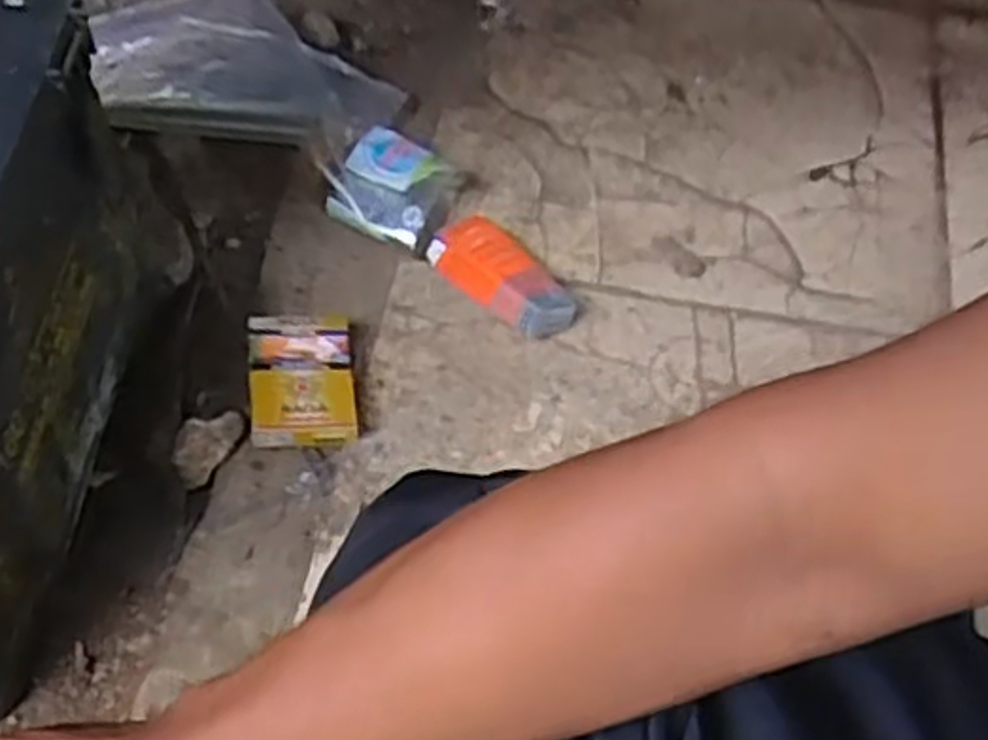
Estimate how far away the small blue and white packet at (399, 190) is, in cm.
83.3
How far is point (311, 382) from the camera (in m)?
0.729
